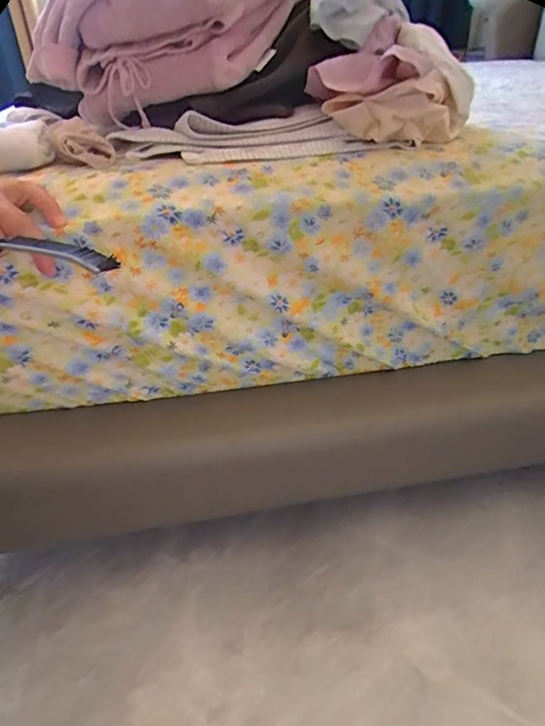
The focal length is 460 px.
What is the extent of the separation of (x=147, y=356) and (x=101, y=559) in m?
0.315

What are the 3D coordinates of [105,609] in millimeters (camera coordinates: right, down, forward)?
(-202, 297, 553)

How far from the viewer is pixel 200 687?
1.597ft

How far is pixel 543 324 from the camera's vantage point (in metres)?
0.558

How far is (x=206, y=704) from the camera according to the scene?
1.560 ft

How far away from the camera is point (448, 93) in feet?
1.689

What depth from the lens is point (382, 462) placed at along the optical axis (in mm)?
505

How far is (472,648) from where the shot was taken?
1.680 feet

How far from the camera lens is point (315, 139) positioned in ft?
1.586

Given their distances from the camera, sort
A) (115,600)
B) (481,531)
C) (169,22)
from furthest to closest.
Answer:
1. (481,531)
2. (115,600)
3. (169,22)

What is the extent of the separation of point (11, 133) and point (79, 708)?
577 mm

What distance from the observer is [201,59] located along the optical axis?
0.470m

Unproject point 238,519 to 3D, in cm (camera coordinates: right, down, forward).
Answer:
(-4.9, 22.9, 67.3)

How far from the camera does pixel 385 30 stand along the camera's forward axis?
0.500 metres

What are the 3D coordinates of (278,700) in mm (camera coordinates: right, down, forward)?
(7, 351, 476)

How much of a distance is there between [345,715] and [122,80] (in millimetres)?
710

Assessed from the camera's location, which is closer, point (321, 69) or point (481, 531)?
point (321, 69)

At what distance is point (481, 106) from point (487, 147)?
1.664ft

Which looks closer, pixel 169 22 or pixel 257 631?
pixel 169 22

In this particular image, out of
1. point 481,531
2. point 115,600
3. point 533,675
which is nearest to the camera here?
point 533,675

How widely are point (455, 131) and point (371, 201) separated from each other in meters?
0.182

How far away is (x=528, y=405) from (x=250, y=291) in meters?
0.344

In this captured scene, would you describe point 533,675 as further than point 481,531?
No
